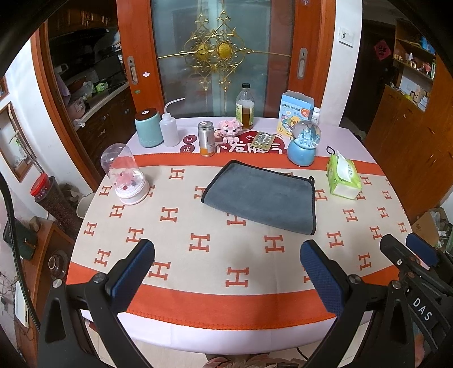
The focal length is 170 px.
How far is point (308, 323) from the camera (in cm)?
25.6
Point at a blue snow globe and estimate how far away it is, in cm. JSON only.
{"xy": [304, 144], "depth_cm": 51.0}
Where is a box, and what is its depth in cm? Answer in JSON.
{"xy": [296, 113], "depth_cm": 58.0}
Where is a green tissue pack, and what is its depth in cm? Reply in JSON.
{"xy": [343, 178], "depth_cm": 43.5}
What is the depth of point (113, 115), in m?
1.402
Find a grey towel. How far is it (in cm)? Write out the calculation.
Pixel: (260, 196)
Endpoints: (208, 184), (315, 207)
Size in the image = sqrt((315 - 208)**2 + (207 - 184)**2) = 109 px
Physical size ~ 30.1 cm
Depth = focal length * physical size / size in the image = 170 * 30.1 / 109 = 46.9 cm
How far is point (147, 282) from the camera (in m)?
0.321
